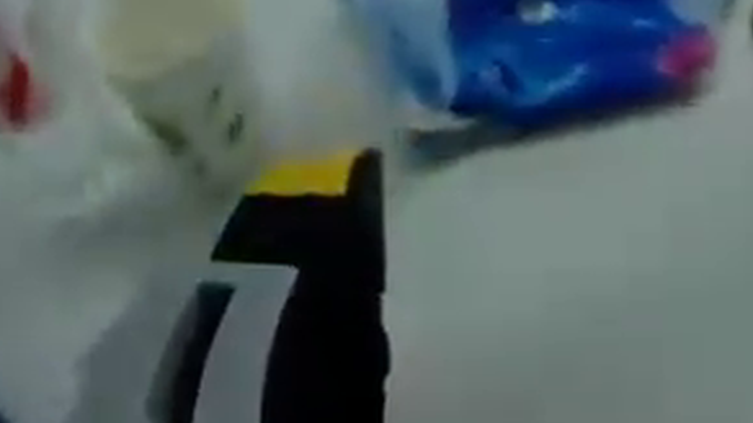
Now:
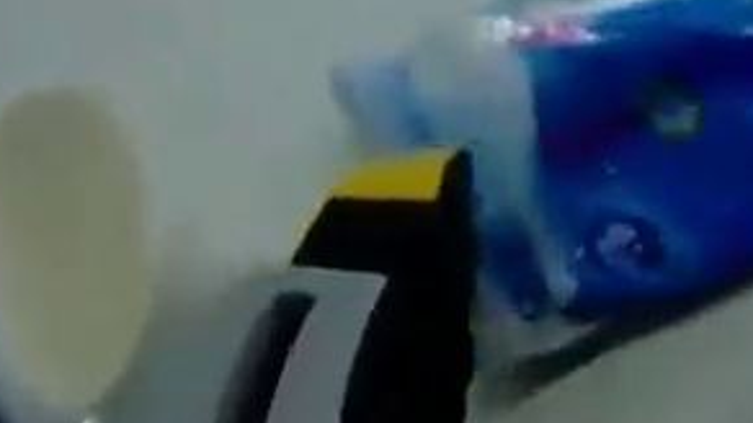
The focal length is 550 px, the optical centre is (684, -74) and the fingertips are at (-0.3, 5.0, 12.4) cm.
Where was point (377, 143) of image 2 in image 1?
[358, 22]
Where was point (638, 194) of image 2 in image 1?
[509, 49]
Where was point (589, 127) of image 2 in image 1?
[482, 10]
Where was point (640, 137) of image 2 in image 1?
[513, 19]
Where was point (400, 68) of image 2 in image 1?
out of view
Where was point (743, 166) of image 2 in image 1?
[580, 44]
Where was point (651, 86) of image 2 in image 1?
out of view
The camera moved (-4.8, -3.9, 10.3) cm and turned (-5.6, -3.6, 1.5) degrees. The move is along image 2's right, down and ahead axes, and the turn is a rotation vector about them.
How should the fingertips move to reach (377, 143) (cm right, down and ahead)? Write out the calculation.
In image 1: (358, 22)
Lens distortion: too large to triangulate
Depth ≈ 13.9 cm
Right of the camera ≈ -9.4 cm
Down from the camera ≈ 6.6 cm
From the fingertips = (right, down, depth) - fingertips = (-9.4, 6.6, 13.9) - (-0.3, 5.0, 12.4) = (-9.1, 1.6, 1.5) cm
Between the fingers? no
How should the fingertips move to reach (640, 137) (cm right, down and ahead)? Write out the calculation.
In image 1: (513, 19)
Lens distortion: small
Corrected for the turn = (513, 19) rotated by (5.6, 3.6, -1.5) degrees = (554, -33)
Parallax in y = -33 - 137 = -170 px
Pixels from centre = -33 - (-74) = 41 px
Depth = (focal length · move down - pixels from centre · move ahead) / parallax = (550 · (-3.9) - 41 · 10.3) / (-170) = (-2145 - 422.3) / (-170) = -2567.3 / (-170) = 15.1 cm
Right of the camera ≈ -1.3 cm
Down from the camera ≈ 6.2 cm
From the fingertips = (right, down, depth) - fingertips = (-1.3, 6.2, 15.1) - (-0.3, 5.0, 12.4) = (-1.0, 1.2, 2.7) cm
Between the fingers? no
